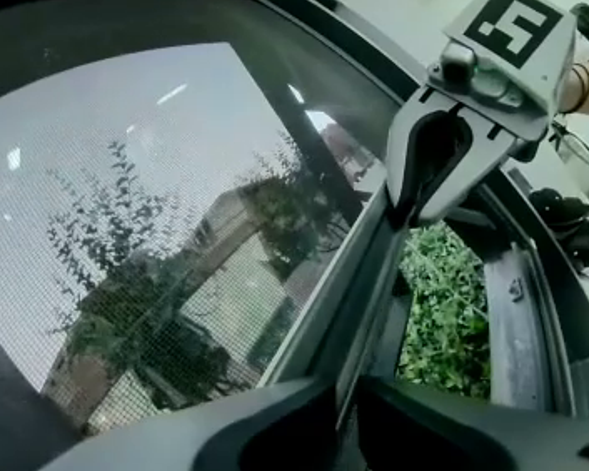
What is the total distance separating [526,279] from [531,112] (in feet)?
1.197

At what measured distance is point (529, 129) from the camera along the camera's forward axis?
0.403 ft

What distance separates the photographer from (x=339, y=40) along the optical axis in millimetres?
405

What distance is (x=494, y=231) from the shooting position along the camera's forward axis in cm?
42.7

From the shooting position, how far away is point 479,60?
0.125m

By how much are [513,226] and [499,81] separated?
0.409 metres

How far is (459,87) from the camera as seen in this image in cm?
15.2

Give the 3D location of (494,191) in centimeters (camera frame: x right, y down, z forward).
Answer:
(39.4, -9.6, 40.3)

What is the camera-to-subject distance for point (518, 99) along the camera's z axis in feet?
0.399

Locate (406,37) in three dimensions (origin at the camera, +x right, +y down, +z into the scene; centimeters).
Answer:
(46.3, -91.5, 91.0)

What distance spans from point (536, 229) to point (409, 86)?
0.413 m

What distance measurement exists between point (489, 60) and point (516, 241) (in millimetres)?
450

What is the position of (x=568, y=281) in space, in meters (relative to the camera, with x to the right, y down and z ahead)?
(0.684, 0.110, 0.404)

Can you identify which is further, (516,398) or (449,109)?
(516,398)

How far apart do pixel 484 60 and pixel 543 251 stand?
54.9 cm

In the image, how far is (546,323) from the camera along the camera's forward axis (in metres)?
0.246

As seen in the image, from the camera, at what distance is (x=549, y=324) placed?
0.240 m

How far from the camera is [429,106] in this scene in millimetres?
174

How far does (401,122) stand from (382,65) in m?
0.309
